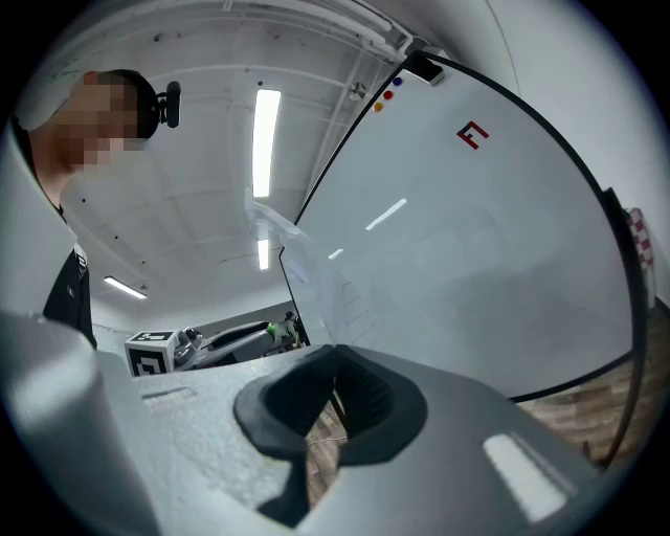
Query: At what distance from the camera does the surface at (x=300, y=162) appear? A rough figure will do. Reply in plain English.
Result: Maybe 250 cm.
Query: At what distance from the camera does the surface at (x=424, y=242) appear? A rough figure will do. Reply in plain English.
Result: Maybe 34 cm.
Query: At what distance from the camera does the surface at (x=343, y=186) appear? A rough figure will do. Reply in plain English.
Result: Maybe 52 cm.
